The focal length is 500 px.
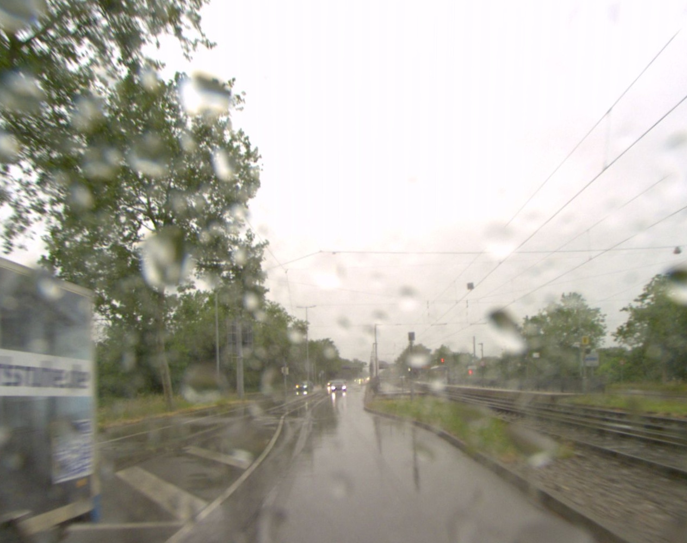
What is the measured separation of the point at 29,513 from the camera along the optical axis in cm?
364

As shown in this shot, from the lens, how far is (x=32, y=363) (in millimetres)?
4032

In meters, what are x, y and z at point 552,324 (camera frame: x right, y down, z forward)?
(27.04, 6.99, 64.06)

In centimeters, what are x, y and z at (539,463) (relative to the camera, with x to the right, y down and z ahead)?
(323, 313, 765)

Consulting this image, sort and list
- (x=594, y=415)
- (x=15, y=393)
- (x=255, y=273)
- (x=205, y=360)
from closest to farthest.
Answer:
(x=15, y=393), (x=594, y=415), (x=255, y=273), (x=205, y=360)

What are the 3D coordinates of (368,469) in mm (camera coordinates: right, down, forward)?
(443, 3499, 8261)

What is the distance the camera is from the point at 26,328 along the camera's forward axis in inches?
160

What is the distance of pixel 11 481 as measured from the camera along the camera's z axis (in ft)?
11.6

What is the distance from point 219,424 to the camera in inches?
733

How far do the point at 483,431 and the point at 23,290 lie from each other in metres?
9.47

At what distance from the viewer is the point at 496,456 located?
801 centimetres

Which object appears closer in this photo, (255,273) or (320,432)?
(320,432)

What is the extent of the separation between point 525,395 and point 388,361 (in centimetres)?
2250

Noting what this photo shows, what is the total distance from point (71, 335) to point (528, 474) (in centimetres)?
627

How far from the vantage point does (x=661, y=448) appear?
29.6ft

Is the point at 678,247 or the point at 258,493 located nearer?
the point at 258,493

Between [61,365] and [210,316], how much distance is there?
203ft

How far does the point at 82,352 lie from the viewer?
4731 millimetres

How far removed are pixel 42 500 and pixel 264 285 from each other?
22.2m

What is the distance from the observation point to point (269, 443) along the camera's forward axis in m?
13.0

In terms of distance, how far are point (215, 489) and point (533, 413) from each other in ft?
46.2

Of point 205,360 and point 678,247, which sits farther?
point 205,360

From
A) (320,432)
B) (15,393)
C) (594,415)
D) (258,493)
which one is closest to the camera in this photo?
(15,393)
